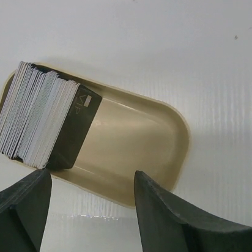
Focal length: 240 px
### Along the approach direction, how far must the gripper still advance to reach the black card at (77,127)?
approximately 7.5 centimetres

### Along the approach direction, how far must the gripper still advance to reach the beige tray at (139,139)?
approximately 8.1 centimetres

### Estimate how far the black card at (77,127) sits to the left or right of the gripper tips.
left by 1.7 centimetres

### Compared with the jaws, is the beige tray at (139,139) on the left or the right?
right

